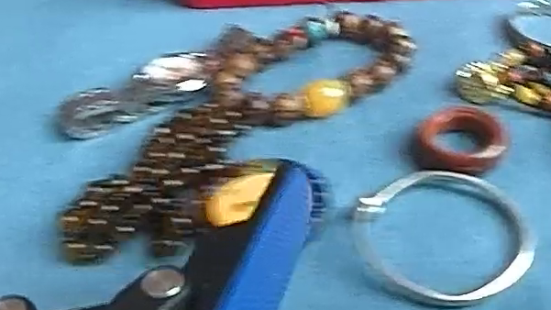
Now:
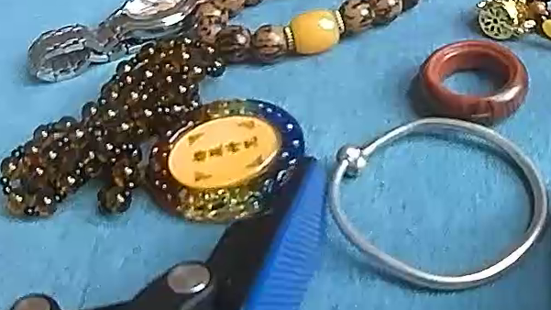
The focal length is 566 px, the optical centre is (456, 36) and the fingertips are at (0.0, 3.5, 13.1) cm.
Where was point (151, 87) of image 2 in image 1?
[186, 147]
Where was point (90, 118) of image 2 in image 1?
[135, 176]
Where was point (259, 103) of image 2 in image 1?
[285, 161]
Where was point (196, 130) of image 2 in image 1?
[232, 185]
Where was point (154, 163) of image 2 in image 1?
[196, 213]
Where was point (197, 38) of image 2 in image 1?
[220, 104]
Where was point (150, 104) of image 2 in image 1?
[187, 162]
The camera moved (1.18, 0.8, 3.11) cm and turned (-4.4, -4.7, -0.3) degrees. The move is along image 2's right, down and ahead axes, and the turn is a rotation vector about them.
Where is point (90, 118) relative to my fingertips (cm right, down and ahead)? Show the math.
Same point in image 1: (135, 176)
Lens distortion: too large to triangulate
Depth ~ 12.0 cm
Right of the camera ~ -9.3 cm
Down from the camera ~ 2.1 cm
Offset = (right, down, depth) - fingertips = (-9.3, 2.1, 12.0) - (0.0, 3.5, 13.1) = (-9.3, -1.4, -1.1) cm
Is that point where the fingertips would close? no
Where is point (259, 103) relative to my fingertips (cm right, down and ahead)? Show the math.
Same point in image 1: (285, 161)
Lens distortion: small
Corrected for the turn = (285, 161) rotated by (4.4, 4.7, 0.3) degrees = (336, 113)
Parallax in x = 336 - 259 = 77 px
Pixels from centre = 336 - 456 = -120 px
Depth = (focal length * move right - pixels from centre * move ahead) / parallax = (566 * 1.18 - (-120) * 3.11) / 77 = (667.88 - (-373.2)) / 77 = 1041.08 / 77 = 13.5 cm
Right of the camera ~ -4.9 cm
Down from the camera ~ 1.7 cm
Offset = (right, down, depth) - fingertips = (-4.9, 1.7, 13.5) - (0.0, 3.5, 13.1) = (-4.9, -1.8, 0.4) cm
Is that point where the fingertips would close? maybe
